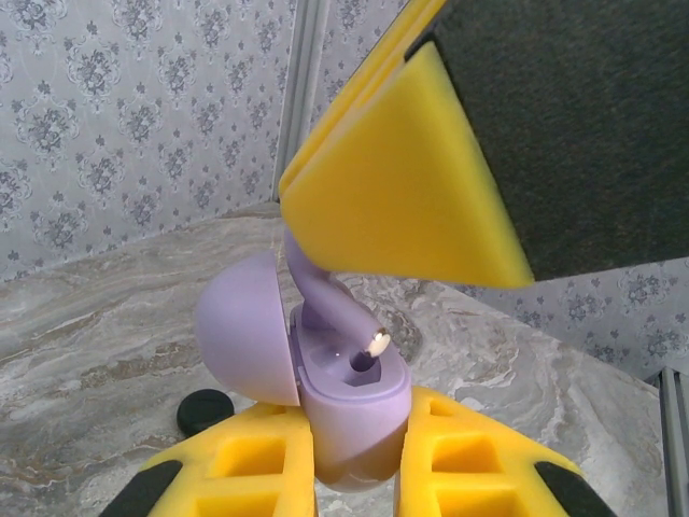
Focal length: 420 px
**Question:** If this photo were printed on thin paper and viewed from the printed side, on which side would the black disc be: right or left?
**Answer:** left

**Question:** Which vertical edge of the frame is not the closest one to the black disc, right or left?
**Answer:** right

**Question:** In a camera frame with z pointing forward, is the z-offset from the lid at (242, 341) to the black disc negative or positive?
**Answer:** positive

